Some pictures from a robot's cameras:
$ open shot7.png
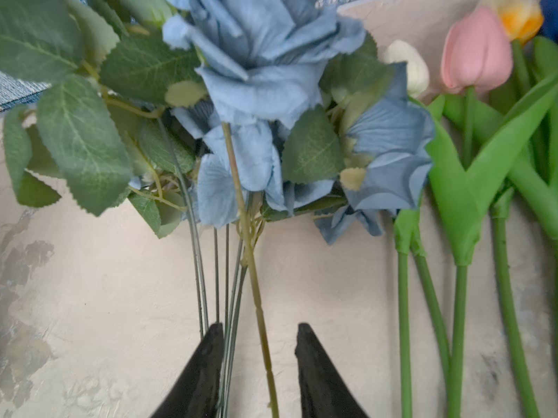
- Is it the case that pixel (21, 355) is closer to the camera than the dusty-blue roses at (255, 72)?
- No.
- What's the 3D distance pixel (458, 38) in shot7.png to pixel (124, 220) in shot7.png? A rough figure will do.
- Straight line: 11 inches.
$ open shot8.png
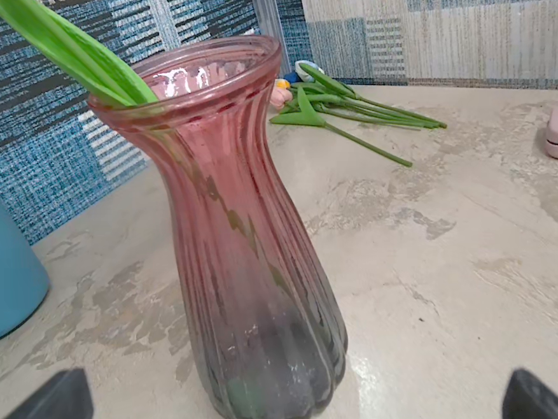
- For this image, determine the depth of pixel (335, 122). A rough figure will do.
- I'd say 25 inches.
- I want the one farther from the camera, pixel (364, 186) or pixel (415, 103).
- Pixel (415, 103) lies farther out.
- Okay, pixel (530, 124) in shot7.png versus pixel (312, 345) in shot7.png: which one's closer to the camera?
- pixel (312, 345) in shot7.png
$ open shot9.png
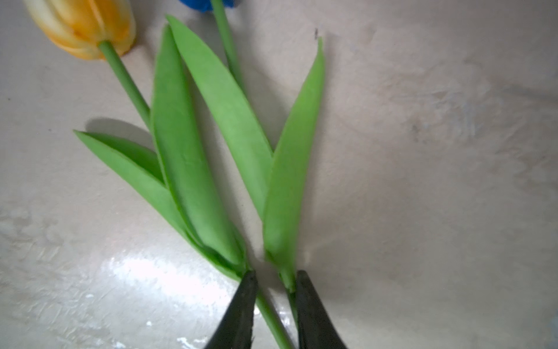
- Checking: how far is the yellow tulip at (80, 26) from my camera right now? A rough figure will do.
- Somewhere near 3 inches.
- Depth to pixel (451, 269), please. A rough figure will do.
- Approximately 4 inches.
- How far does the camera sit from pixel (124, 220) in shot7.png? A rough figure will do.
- 8 inches, roughly.
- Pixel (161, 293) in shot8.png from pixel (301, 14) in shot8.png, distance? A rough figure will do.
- Looks like 24 inches.
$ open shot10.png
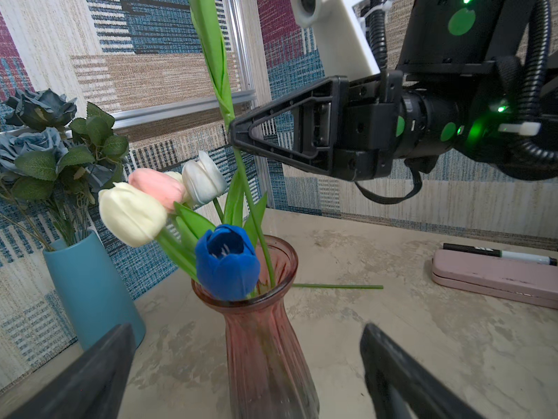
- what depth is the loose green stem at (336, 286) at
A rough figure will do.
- Approximately 19 inches.
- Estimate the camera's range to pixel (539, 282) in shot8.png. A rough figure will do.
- About 13 inches.
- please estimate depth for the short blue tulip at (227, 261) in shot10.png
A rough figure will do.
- It's roughly 4 inches from the lens.
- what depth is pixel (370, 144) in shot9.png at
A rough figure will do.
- Pixel (370, 144) in shot9.png sits about 4 inches away.
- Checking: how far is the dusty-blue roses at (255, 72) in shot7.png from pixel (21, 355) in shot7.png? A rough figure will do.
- Roughly 11 inches.
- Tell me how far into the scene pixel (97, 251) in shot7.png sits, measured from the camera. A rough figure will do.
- It's about 8 inches away.
